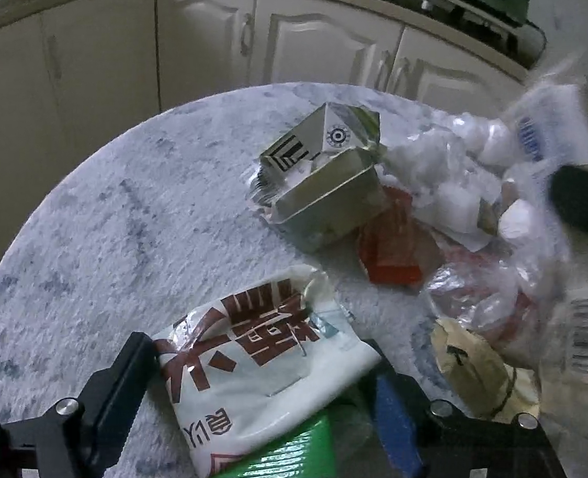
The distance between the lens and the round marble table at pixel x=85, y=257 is 0.153 metres.
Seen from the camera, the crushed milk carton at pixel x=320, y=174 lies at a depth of 0.169 metres.
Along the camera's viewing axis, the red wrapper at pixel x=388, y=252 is 0.184 metres out.
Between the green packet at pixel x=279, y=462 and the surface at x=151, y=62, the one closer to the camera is the green packet at pixel x=279, y=462.
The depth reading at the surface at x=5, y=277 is 0.132 metres.
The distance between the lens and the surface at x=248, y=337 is 0.124 metres.
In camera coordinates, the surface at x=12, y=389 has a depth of 0.098 metres.
